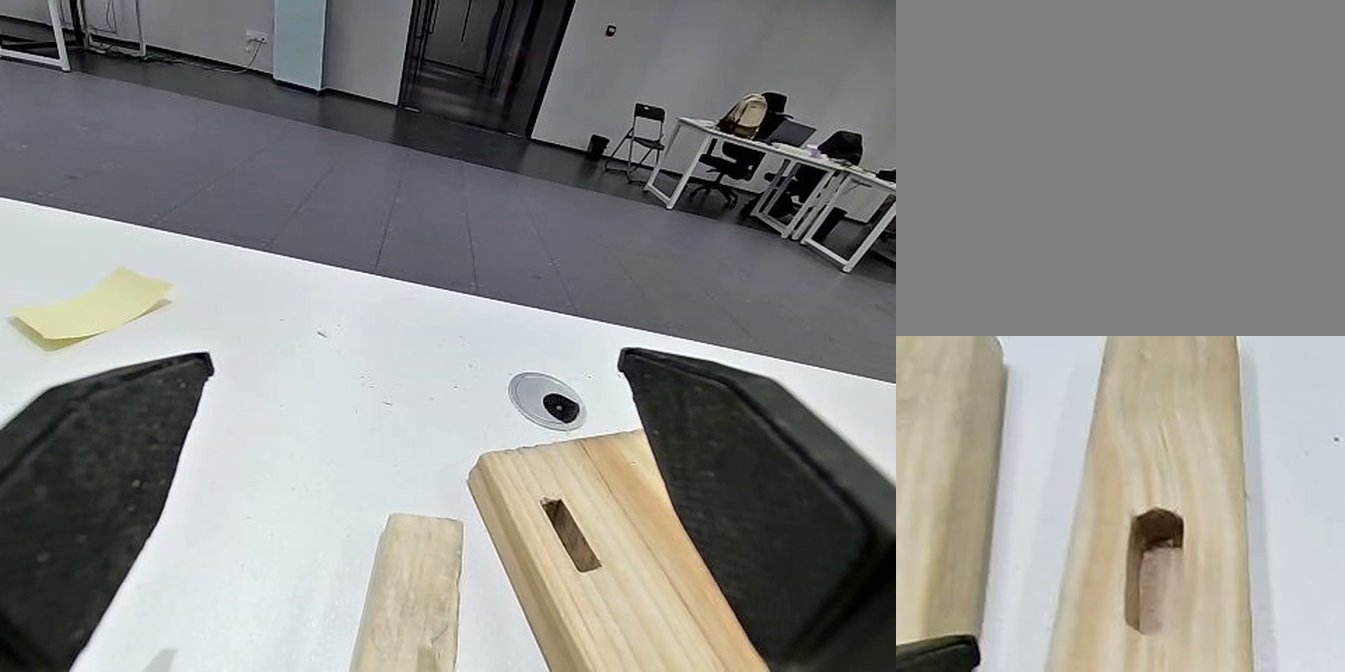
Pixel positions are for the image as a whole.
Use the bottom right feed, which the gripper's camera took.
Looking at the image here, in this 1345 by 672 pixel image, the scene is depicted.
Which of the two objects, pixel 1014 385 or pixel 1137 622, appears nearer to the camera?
pixel 1137 622

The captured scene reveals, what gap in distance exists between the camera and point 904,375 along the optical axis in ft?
0.53

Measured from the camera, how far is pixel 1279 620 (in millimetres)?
115

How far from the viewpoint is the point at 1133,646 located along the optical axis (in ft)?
0.30

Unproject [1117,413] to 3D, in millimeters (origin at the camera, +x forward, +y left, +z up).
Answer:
(136, 0, 21)

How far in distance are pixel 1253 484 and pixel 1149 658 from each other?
70 mm

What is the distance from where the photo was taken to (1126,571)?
0.10 metres

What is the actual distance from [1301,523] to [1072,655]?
7.0cm

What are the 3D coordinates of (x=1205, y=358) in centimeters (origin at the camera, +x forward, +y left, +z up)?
(14.8, -2.3, 3.7)

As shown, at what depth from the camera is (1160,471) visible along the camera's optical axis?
122 mm

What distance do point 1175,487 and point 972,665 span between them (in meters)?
0.05

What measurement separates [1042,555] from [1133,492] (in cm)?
3.4

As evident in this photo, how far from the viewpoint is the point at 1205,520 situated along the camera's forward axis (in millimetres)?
111

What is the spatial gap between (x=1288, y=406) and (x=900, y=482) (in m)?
0.10

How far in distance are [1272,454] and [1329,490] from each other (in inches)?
0.81

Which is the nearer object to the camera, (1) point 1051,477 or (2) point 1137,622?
(2) point 1137,622

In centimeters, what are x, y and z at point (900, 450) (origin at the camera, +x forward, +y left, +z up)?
(13.9, 4.8, 1.1)

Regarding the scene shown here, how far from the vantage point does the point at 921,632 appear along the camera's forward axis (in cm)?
10.6

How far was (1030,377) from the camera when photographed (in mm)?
190

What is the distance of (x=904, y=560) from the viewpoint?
0.12 m
